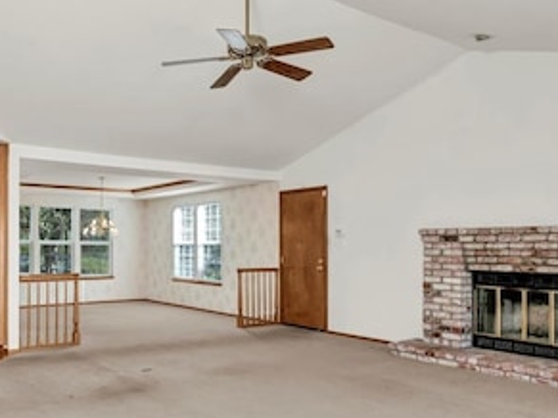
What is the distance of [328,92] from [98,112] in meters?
2.65

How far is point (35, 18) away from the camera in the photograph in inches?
163

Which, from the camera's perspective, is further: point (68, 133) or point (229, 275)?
point (229, 275)

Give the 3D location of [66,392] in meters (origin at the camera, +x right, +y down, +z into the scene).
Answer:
(-1.80, 1.56, 4.49)

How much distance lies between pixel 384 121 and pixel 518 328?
284 centimetres

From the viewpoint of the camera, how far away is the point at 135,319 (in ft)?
29.3

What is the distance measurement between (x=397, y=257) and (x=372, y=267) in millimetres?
376

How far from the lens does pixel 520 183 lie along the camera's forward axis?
6551mm

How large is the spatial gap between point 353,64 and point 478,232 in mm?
2258

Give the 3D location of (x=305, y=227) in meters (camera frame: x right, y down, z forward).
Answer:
(0.32, 0.27, 8.54)

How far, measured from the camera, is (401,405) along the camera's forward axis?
15.6ft

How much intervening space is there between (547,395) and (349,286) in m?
2.95

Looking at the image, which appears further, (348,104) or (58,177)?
(58,177)

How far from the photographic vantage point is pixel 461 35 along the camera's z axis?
5512mm

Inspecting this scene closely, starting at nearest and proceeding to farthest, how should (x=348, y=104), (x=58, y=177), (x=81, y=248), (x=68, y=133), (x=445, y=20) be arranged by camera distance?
1. (x=445, y=20)
2. (x=68, y=133)
3. (x=348, y=104)
4. (x=58, y=177)
5. (x=81, y=248)

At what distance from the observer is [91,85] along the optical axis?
530cm

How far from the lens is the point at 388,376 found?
5.73m

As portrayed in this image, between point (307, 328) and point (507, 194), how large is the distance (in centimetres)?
322

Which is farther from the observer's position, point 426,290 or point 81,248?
point 81,248

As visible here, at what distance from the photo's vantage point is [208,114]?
6524 mm

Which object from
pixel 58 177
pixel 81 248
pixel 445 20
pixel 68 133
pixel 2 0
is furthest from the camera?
pixel 81 248

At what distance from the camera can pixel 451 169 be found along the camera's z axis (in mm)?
7040

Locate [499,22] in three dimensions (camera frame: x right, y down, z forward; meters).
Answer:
(1.66, -1.47, 5.01)
